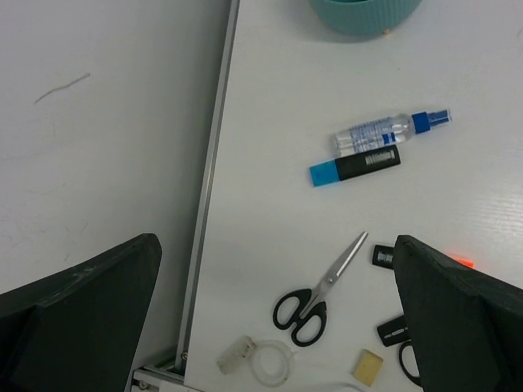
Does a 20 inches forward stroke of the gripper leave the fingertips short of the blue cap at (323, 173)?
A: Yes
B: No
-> B
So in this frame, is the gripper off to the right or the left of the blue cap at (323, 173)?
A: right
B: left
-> B
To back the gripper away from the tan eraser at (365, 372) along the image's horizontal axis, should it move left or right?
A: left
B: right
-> A
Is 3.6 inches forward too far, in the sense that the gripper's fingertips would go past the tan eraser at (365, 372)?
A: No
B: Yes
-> B
